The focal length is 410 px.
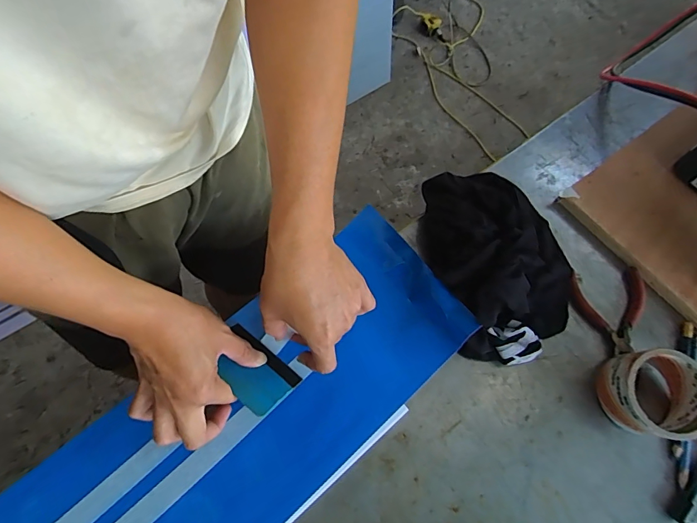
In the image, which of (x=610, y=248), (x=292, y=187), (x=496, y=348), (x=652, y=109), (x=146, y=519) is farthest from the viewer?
(x=652, y=109)

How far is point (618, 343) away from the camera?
0.477 meters

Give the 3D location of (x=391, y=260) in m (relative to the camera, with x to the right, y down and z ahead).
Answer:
(0.050, -0.002, 0.492)

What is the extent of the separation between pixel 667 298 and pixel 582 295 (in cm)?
10.1

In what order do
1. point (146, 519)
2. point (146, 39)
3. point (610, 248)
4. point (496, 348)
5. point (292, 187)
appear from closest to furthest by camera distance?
point (146, 39)
point (292, 187)
point (146, 519)
point (496, 348)
point (610, 248)

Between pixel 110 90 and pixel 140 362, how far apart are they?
228 millimetres

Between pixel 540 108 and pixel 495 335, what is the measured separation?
4.792 feet

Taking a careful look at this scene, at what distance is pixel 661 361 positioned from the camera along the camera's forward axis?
451mm

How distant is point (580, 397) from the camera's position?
1.516 ft

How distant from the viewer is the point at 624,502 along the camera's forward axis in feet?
1.379

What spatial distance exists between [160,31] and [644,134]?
0.676 m

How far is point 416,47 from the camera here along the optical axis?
1727 mm

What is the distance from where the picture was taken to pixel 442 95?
5.375 ft

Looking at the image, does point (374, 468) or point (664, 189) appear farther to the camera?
point (664, 189)

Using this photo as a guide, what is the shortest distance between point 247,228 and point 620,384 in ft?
1.586

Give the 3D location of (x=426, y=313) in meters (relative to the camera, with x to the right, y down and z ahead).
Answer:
(0.087, 0.058, 0.469)

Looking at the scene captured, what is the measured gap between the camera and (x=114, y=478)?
397 millimetres

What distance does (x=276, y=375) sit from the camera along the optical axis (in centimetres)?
43.3

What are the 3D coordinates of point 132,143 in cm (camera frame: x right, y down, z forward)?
(-16.5, -9.0, 31.3)

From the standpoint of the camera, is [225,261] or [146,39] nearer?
[146,39]

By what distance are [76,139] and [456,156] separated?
1.399 meters

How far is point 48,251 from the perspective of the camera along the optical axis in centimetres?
29.2

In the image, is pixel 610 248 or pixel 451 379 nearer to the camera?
pixel 451 379
